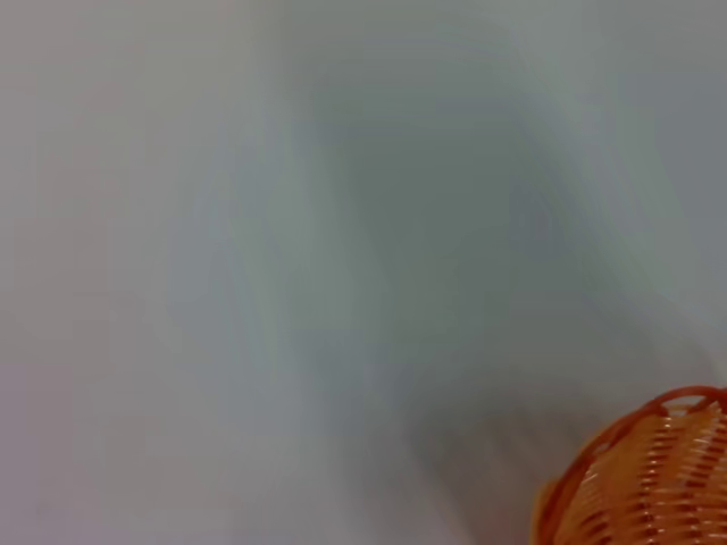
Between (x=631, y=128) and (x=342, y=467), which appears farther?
(x=631, y=128)

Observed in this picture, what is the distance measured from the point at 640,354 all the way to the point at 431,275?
0.318 feet

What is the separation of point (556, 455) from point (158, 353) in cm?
15.2

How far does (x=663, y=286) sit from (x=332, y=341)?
15.8cm

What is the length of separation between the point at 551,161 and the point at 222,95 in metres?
0.15

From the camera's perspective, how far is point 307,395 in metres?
0.24

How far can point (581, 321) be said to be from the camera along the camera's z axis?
0.955ft

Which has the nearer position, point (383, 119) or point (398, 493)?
point (398, 493)

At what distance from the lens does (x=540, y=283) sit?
292mm

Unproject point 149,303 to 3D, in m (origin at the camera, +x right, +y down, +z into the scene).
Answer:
(-0.071, 0.010, 0.240)

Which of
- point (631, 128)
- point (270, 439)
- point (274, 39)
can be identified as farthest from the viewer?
point (631, 128)

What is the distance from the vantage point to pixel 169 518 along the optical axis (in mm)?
219

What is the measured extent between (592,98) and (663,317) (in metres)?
0.11

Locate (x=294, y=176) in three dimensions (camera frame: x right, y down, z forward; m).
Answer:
(-0.024, -0.039, 0.275)

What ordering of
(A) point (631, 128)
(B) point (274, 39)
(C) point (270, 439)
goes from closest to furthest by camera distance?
(C) point (270, 439) → (B) point (274, 39) → (A) point (631, 128)

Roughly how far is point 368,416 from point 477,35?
191 mm

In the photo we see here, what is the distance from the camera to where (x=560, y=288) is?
29.4cm

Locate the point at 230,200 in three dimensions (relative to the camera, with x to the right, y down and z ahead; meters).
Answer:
(-0.048, -0.029, 0.263)

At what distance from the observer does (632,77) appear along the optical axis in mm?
352

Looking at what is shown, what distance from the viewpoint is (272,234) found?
263 mm

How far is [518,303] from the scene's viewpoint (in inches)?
11.23

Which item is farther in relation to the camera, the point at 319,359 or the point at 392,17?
the point at 392,17

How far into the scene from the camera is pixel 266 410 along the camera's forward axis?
23.9cm
